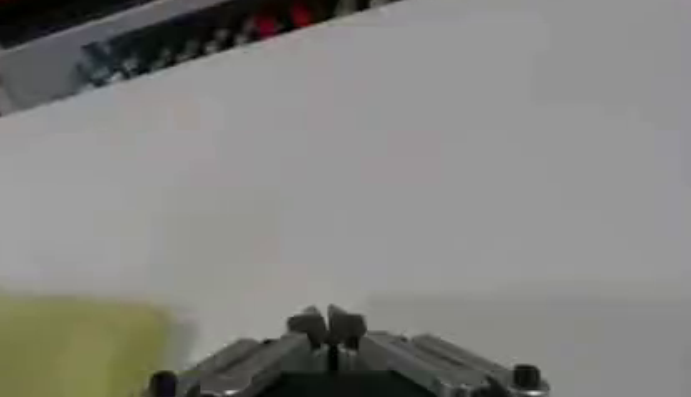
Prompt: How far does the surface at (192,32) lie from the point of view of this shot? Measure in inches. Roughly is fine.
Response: The depth is 51 in.

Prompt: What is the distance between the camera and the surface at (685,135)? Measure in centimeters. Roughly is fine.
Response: Somewhere near 27 cm.

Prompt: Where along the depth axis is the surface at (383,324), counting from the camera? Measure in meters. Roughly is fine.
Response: That's 0.24 m.

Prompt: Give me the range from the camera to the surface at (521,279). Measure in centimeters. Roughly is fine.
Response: Looks like 24 cm.

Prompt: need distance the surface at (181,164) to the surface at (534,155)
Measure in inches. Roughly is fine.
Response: Just about 10 in.

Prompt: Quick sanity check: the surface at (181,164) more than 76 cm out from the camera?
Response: No

